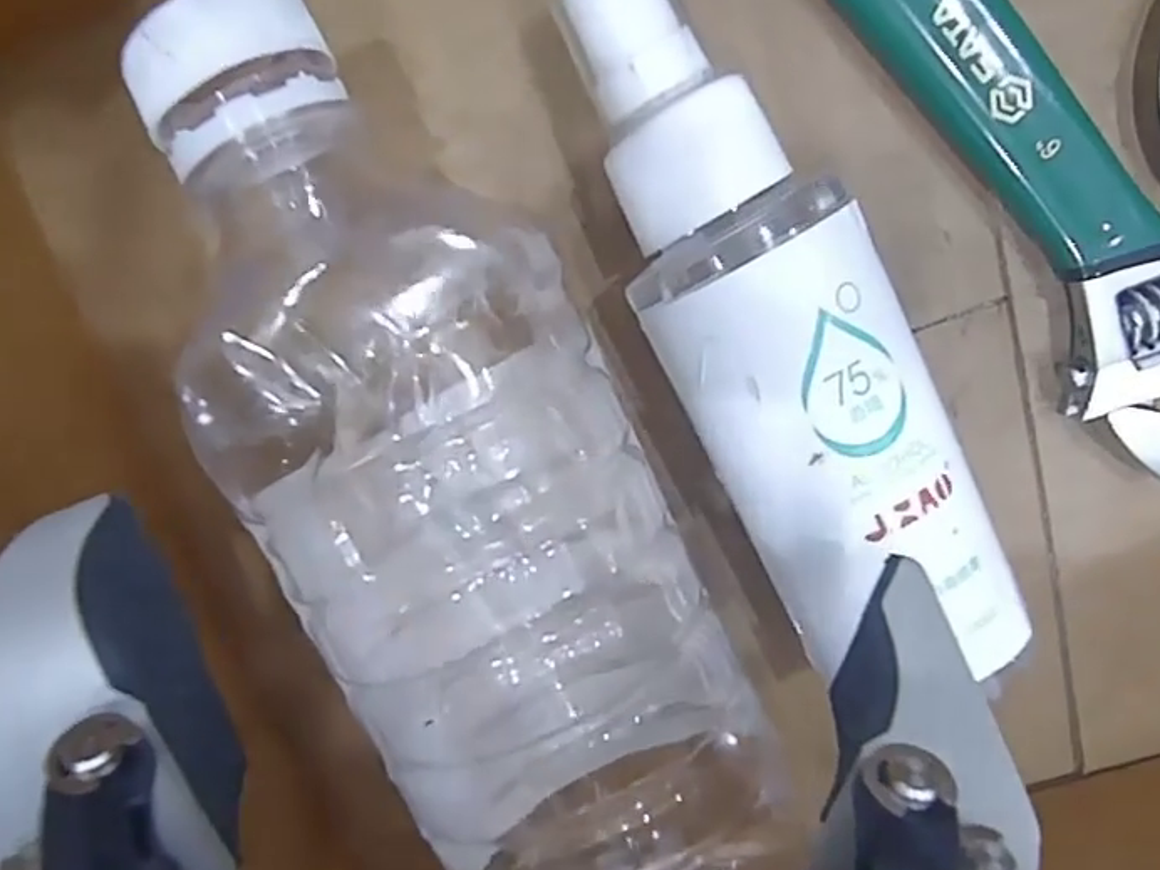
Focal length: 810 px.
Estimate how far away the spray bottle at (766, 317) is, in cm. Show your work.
Actual size ≈ 3.9 cm
Opposite edges: (661, 365), (883, 265)
Size in the image = √((883 - 661)² + (365 - 265)²) = 243 px
Depth = focal length × actual size / size in the image = 810 × 3.9 / 243 = 13.0 cm
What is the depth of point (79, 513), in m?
0.11
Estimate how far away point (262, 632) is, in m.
0.19
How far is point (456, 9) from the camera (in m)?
0.15
